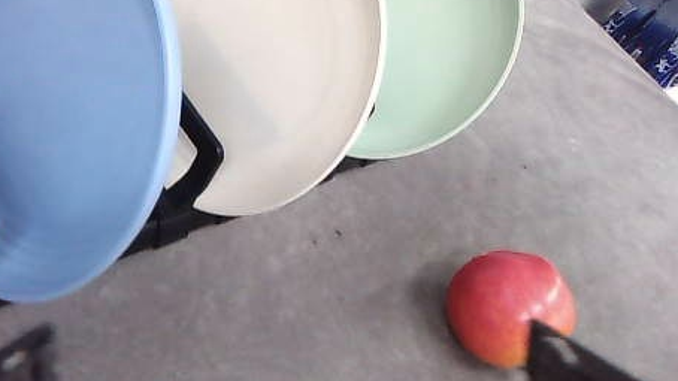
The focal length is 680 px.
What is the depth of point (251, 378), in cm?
39.6
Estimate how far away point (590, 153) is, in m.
0.724
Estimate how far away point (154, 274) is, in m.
0.415
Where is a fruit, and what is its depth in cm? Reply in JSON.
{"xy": [511, 305], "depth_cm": 43.7}
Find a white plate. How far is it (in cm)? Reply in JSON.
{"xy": [274, 47], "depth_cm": 42.7}
